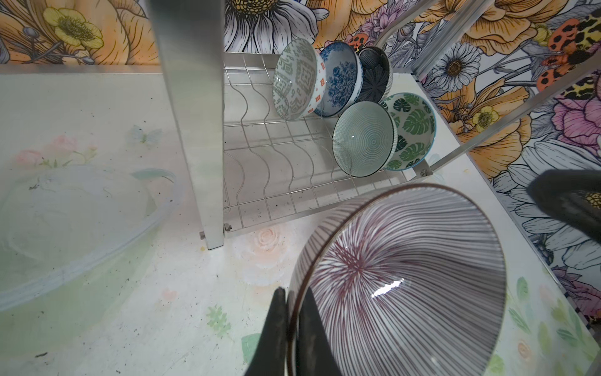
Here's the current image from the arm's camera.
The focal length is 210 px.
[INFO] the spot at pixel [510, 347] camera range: 352 millimeters
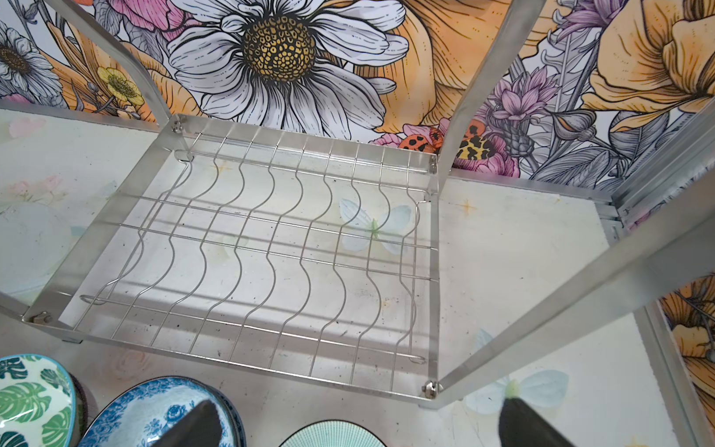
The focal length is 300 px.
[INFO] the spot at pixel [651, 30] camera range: 338 millimeters
